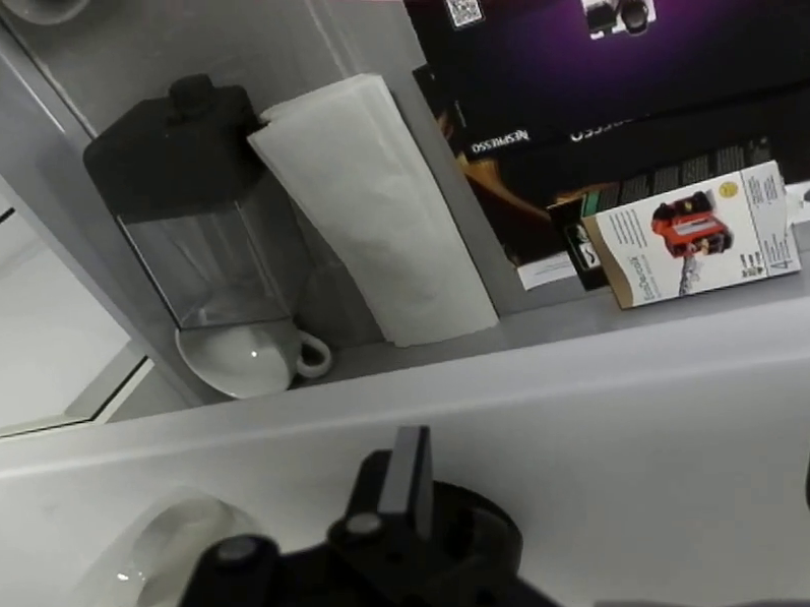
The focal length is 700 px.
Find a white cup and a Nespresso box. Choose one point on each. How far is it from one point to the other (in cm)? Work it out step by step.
White cup: pixel (242, 357), depth ≈ 59.2 cm
Nespresso box: pixel (613, 71), depth ≈ 38.9 cm
Difference in the image plane ≈ 31.8 cm
Depth difference = 59.2 − 38.9 = 20.3 cm
Total distance = √(difference in the image plane² + depth difference²) = √(31.8² + 20.3²) = 37.7 cm
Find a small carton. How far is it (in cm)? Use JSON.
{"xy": [694, 234], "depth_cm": 41.0}
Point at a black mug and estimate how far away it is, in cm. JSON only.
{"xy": [483, 534], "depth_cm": 30.9}
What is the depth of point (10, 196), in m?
0.48
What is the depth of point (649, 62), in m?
0.38
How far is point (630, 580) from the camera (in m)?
0.38
